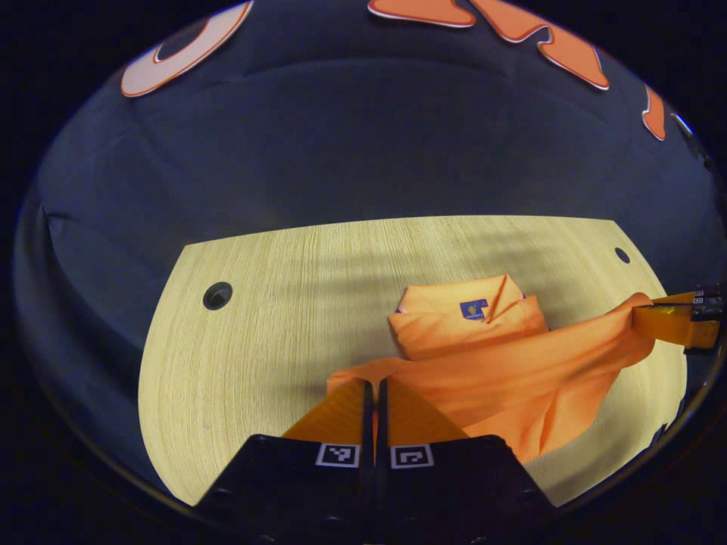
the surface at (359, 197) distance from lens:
371 millimeters.
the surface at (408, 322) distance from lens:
288 millimeters.
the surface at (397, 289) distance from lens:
336 millimeters.
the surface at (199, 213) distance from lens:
367 millimeters.
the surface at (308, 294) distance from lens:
345 millimeters.
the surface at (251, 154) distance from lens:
284 millimeters.
